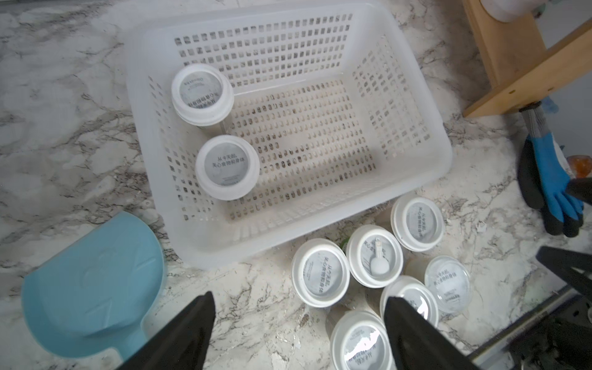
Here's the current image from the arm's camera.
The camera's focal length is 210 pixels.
To get the tool pointing straight at the white perforated basket at (320, 18), which way do I go and by how much? Answer in a sentence.
The move is 30 mm right and 156 mm up.
To grab the light blue scoop at (92, 285), do I steer left or right? Tell me briefly.
Left.
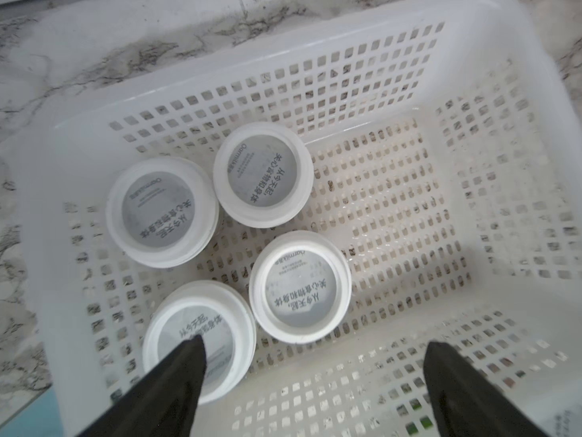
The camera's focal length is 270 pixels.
To get the tool pointing straight at the basket at (342, 37), which way do I go and by how much? Answer in a sentence.
The move is 19 mm right and 99 mm up.
